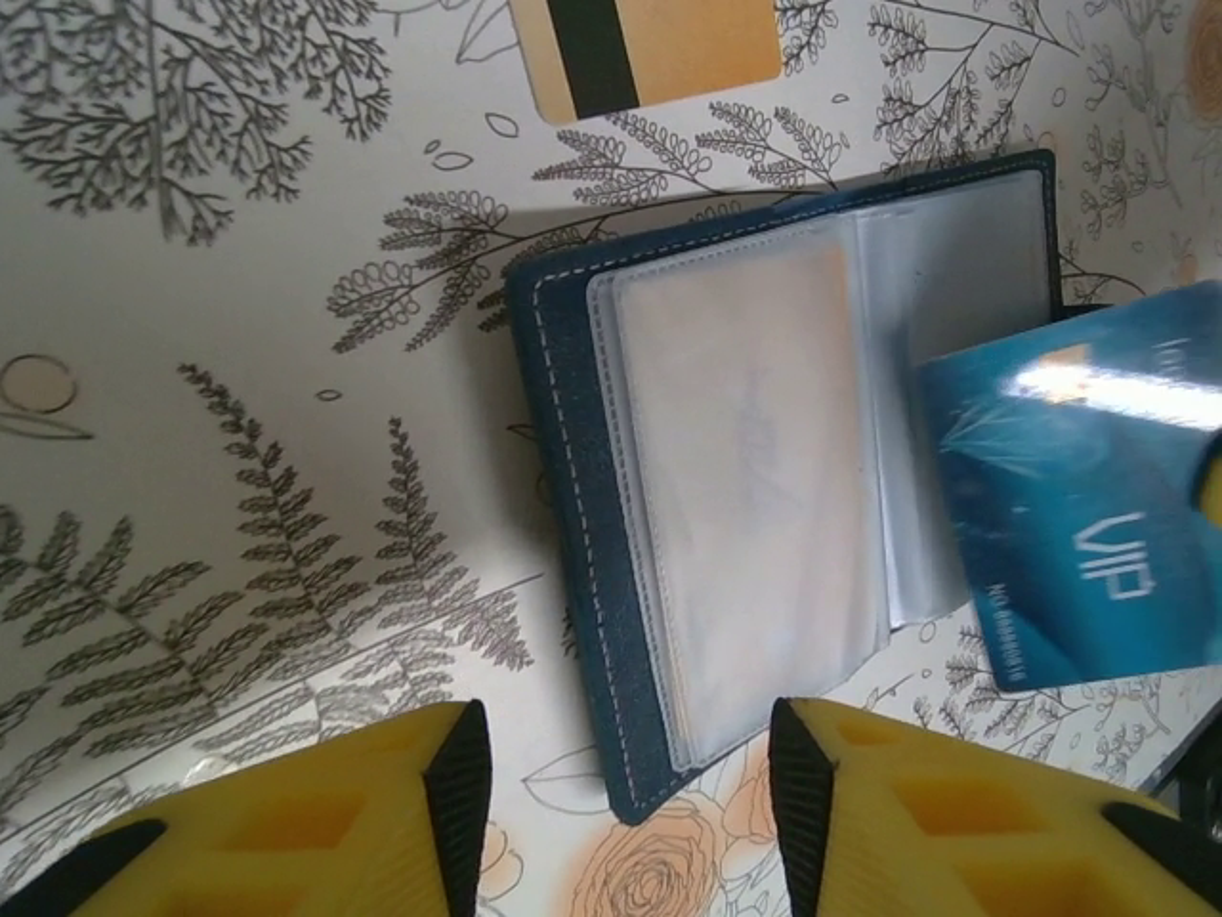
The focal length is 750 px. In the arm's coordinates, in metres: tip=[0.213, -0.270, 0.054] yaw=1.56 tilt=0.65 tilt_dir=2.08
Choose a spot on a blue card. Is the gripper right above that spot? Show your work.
Blue card: at (1081, 516)
Spot straight below the gripper: (500, 634)
Error right in the image ≈ 0.112 m
Error up in the image ≈ 0.012 m
Image right, in the arm's axes = (cos(yaw), sin(yaw)) = (cos(1.56), sin(1.56)) = (0.011, 1.000)
Image up, in the arm's axes = (-sin(yaw), cos(yaw)) = (-1.000, 0.011)
Move = error right × image right + error up × image up = 0.112 × (0.011, 1.000) + 0.012 × (-1.000, 0.011) = (-0.011, 0.112) m
Goal = tip + move = (0.213, -0.270) + (-0.011, 0.112) = (0.202, -0.158) m
Length of the move = √((-0.011)² + 0.112²) = 0.113 m
Lined up (within 0.02 m)? 0.113 ≥ 0.02, so no
